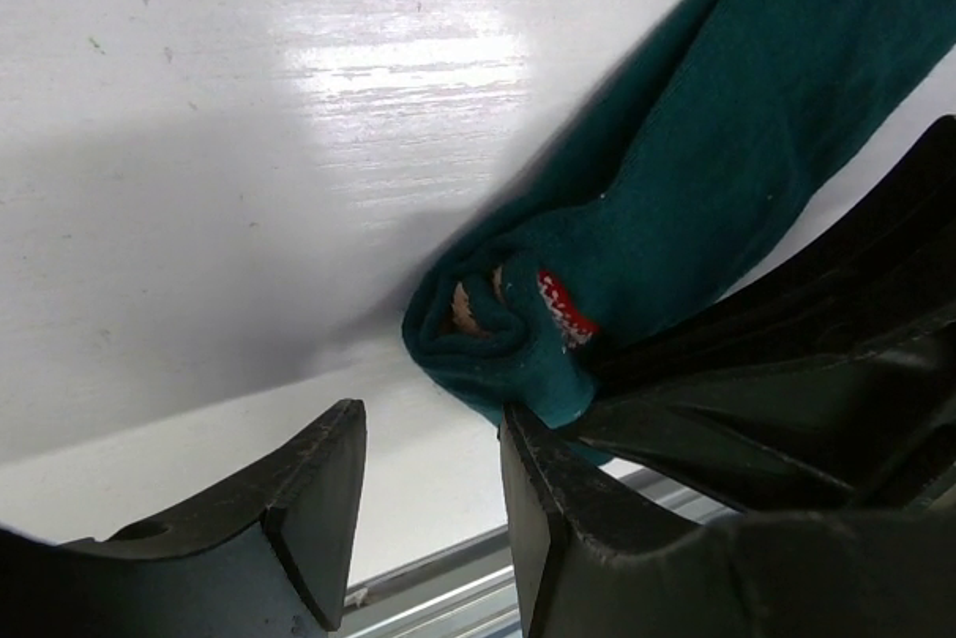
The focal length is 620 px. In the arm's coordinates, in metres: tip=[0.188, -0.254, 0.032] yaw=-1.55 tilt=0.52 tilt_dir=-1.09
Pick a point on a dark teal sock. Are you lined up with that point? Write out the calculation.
Dark teal sock: pixel (769, 78)
Spot straight below the gripper: (392, 354)
Gap right in the picture ≈ 0.100 m
Gap up in the picture ≈ 0.063 m
Picture right, in the arm's axes = (cos(yaw), sin(yaw)) = (cos(-1.55), sin(-1.55)) = (0.021, -1.000)
Picture up, in the arm's axes = (-sin(yaw), cos(yaw)) = (1.000, 0.021)
Move = gap right × picture right + gap up × picture up = 0.100 × (0.021, -1.000) + 0.063 × (1.000, 0.021) = (0.065, -0.099) m
New position = tip + move = (0.188, -0.254) + (0.065, -0.099) = (0.253, -0.353) m
Distance to move = √(0.065² + (-0.099)²) = 0.118 m
Lined up (within 0.02 m)? 0.118 ≥ 0.02, so no
